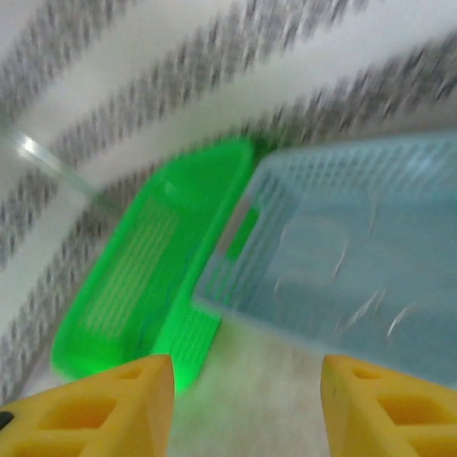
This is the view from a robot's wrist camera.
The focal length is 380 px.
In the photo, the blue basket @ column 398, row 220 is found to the right of the gripper.
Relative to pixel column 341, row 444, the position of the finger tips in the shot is higher.
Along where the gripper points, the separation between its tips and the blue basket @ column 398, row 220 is 293 millimetres.
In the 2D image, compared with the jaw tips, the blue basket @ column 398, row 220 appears higher.
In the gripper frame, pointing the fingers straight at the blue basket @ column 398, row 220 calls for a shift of 163 millimetres right and 88 millimetres down.
